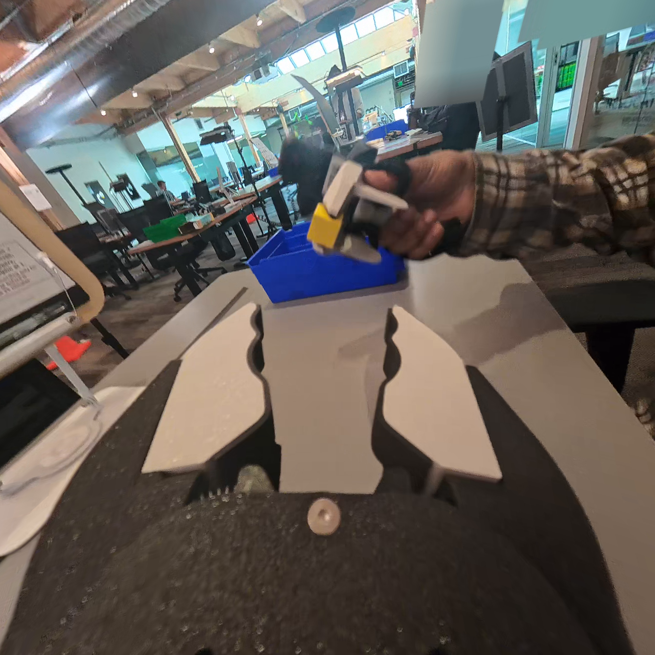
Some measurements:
**Given the point at (x=517, y=125) and the point at (x=10, y=4), return the one farther from the camera.**
point at (x=10, y=4)

**Tell me how much more distant the point at (x=93, y=101) is than the point at (x=21, y=223). I need it in inches. Round it.**
149

**Tell me the distance from the viewpoint to the yellow cube at (x=324, y=229). I need it in inches. Round it.**
8

**How far are the yellow cube at (x=324, y=229) and the point at (x=21, y=223) from each other in inches? Round it.**
17

**Which sits in front relative to the camera, the point at (x=162, y=41) or the point at (x=415, y=197)?**
point at (x=415, y=197)

**What's the camera depth reading for the point at (x=471, y=401) in inches? Round it.**
3

**Calculate the distance from the point at (x=10, y=4) to the point at (x=162, y=41). I need it in inches. Round it.**
60

